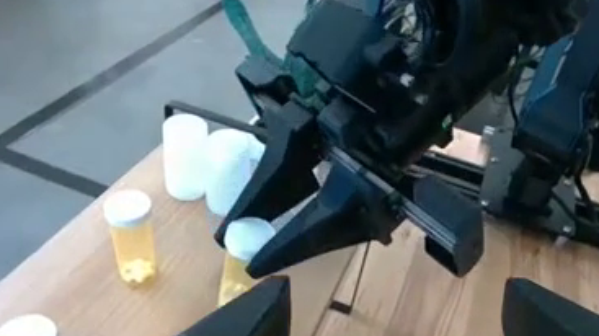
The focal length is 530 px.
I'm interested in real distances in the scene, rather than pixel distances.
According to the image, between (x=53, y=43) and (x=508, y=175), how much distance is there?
262.3cm

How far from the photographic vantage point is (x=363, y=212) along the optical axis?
28.0 cm

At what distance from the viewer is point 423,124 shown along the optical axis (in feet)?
0.925

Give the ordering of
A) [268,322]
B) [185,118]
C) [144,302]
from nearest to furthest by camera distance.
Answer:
[268,322] < [144,302] < [185,118]

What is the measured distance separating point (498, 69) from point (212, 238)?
23.0 cm

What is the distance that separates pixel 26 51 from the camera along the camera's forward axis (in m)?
2.694

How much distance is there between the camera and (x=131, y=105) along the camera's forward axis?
240.8cm

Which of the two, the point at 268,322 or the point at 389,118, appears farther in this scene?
the point at 389,118

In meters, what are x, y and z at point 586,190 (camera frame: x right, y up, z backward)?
(0.410, -0.030, -0.713)

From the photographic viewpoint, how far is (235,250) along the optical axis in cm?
27.9

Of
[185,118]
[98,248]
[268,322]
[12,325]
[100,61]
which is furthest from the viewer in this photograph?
[100,61]

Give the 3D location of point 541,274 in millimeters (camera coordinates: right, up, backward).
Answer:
(288, -127, -594)

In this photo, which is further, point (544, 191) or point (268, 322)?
point (544, 191)

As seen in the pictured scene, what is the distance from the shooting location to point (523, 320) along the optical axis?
89 mm

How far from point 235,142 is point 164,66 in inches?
96.25

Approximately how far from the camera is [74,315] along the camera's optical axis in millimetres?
332

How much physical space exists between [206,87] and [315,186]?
7.705ft

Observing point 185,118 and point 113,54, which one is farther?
point 113,54

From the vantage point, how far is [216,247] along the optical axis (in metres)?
0.389

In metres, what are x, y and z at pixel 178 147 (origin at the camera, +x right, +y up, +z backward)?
(-0.087, 0.014, -0.404)

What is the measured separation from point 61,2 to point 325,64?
3.309 meters

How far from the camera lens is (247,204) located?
284 millimetres

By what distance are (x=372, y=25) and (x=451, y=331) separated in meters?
0.377
